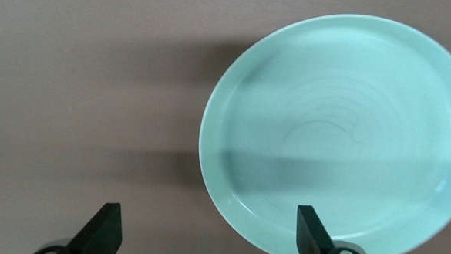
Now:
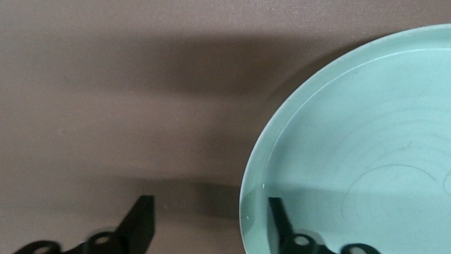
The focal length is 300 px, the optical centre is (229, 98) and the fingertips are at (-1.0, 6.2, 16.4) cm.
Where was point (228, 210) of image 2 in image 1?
[196, 172]
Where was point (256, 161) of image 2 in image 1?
[208, 130]
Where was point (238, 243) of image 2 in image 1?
[208, 197]
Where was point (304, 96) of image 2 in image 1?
[238, 74]
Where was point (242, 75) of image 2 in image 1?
[196, 66]
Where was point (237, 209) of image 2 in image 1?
[200, 171]
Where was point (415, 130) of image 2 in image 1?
[326, 94]
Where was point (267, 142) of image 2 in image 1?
[215, 114]
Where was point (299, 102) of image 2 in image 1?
[235, 79]
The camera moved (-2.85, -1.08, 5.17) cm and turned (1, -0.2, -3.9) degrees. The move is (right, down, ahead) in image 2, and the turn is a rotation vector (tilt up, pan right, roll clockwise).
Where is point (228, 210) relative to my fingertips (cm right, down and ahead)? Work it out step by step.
Same point in image 1: (196, 172)
Lens distortion: small
Without the rotation = (196, 172) rotated by (-1, 0.2, 3.9) degrees = (192, 175)
Shift in x = 192 - 228 = -36 px
Pixels from centre = 192 - 229 = -37 px
Depth = (focal length * move right - pixels from centre * move ahead) / shift = (300 * (-2.85) - (-37) * 5.17) / (-36) = (-855 - (-191.29)) / (-36) = -663.71 / (-36) = 18.4 cm
Right of the camera = (x - centre x) * depth / focal length = (228 - 229) * 18.4 / 300 = -0.1 cm
Down from the camera = (y - centre y) * depth / focal length = (210 - 98) * 18.4 / 300 = 6.9 cm
From the fingertips = (right, down, depth) - fingertips = (-0.1, 6.9, 18.4) - (-1.0, 6.2, 16.4) = (0.9, 0.7, 2.0) cm
Would closing now pinch that exact spot? no
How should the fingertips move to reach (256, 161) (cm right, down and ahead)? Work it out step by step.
Same point in image 1: (208, 130)
Lens distortion: small
Without the rotation = (208, 130) rotated by (-1, 0.2, 3.9) degrees = (207, 134)
Shift in x = 207 - 256 = -49 px
Pixels from centre = 207 - 229 = -22 px
Depth = (focal length * move right - pixels from centre * move ahead) / shift = (300 * (-2.85) - (-22) * 5.17) / (-49) = (-855 - (-113.74)) / (-49) = -741.26 / (-49) = 15.1 cm
Right of the camera = (x - centre x) * depth / focal length = (256 - 229) * 15.1 / 300 = 1.4 cm
Down from the camera = (y - centre y) * depth / focal length = (161 - 98) * 15.1 / 300 = 3.2 cm
From the fingertips = (right, down, depth) - fingertips = (1.4, 3.2, 15.1) - (-1.0, 6.2, 16.4) = (2.4, -3.0, -1.3) cm
Would closing now pinch that exact spot? no
